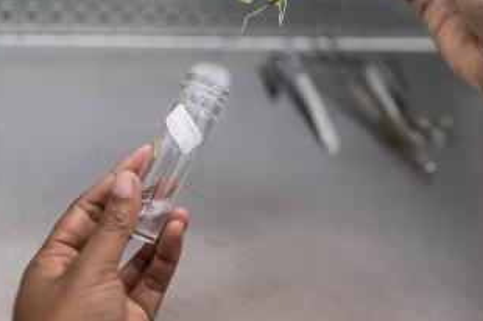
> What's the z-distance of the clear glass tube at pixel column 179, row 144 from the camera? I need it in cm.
79.6
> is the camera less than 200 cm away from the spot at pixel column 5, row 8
yes
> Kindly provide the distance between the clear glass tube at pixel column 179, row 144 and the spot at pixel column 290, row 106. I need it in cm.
20.2
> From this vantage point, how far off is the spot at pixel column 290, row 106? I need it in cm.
99.2
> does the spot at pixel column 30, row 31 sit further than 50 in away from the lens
no
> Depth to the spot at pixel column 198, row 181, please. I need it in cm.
89.2
